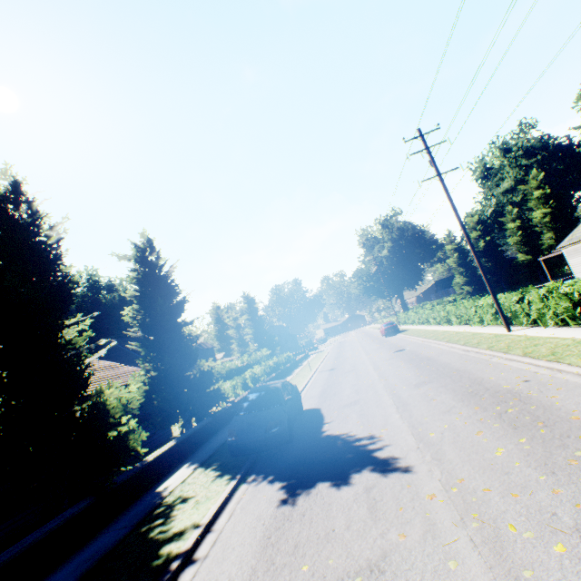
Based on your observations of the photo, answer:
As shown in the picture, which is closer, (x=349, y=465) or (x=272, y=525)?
(x=272, y=525)

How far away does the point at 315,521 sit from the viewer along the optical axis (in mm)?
4809

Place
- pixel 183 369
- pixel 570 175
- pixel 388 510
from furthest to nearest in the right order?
pixel 570 175, pixel 183 369, pixel 388 510

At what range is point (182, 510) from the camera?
21.5 ft

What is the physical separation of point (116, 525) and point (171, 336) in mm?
8681

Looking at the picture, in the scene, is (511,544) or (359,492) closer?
(511,544)

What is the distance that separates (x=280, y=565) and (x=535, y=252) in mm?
55052

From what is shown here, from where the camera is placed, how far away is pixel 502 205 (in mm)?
57781

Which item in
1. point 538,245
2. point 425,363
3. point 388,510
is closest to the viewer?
point 388,510

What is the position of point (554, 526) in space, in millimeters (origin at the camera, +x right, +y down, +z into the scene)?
(3023, 2700, 3330)

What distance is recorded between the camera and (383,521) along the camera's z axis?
429cm

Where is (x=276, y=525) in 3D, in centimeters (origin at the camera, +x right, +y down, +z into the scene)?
(-25, 409, 507)

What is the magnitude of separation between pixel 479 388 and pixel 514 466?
4223 mm

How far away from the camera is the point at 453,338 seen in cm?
1795

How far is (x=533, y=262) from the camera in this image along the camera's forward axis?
4444 cm

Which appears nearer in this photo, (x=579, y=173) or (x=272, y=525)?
(x=272, y=525)

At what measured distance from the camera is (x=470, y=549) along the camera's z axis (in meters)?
3.38

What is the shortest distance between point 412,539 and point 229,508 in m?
4.02

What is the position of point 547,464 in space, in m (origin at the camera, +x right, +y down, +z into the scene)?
(3.87, 2.61, 4.37)

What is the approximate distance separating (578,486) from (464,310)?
1909 cm

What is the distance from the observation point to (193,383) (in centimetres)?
1412

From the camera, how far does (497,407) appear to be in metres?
6.82

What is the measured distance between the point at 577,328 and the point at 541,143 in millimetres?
62063
